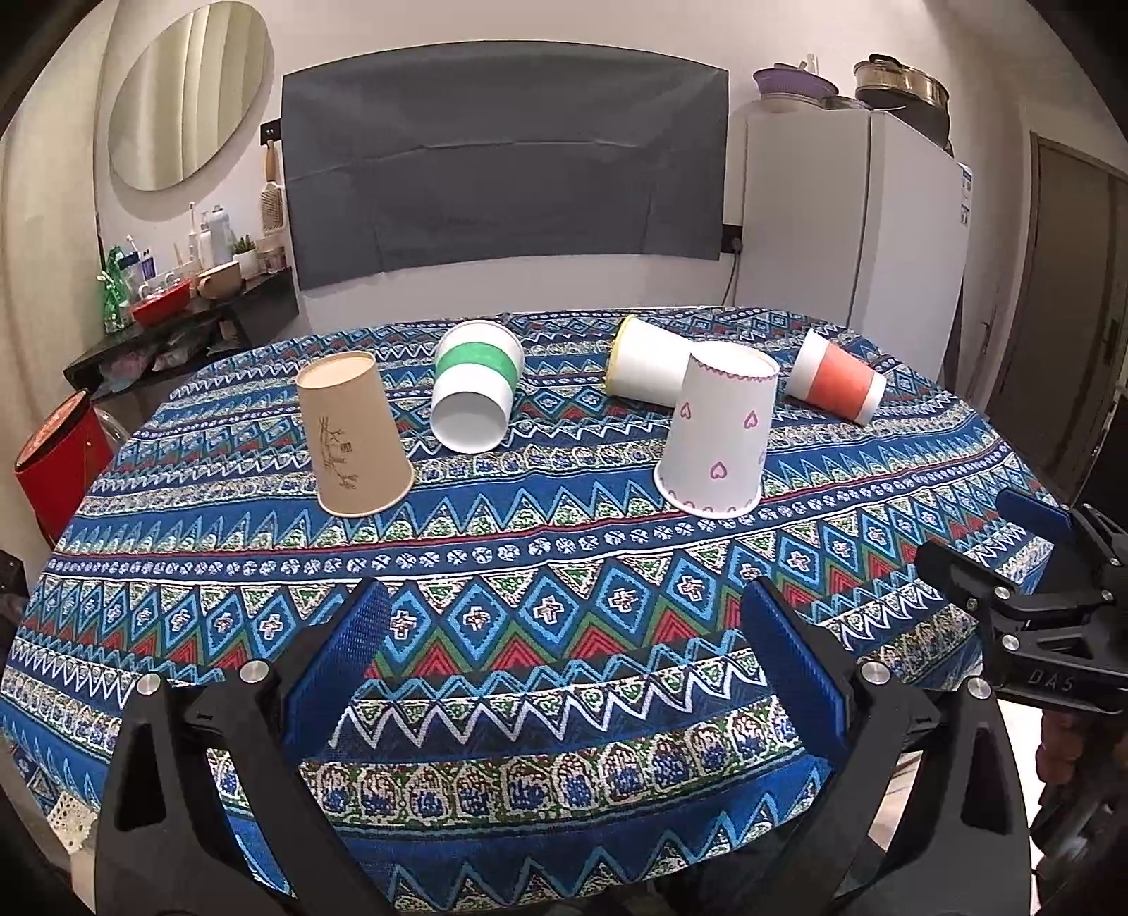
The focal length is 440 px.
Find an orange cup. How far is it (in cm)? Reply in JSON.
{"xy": [836, 378], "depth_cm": 33.4}
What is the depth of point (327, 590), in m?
0.199
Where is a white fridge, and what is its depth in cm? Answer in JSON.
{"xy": [847, 226], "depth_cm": 69.9}
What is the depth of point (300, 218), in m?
0.803
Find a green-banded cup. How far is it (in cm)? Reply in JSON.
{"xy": [476, 395], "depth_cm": 27.4}
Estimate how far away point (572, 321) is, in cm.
56.0
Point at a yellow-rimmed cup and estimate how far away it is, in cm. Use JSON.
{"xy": [646, 370], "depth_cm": 33.1}
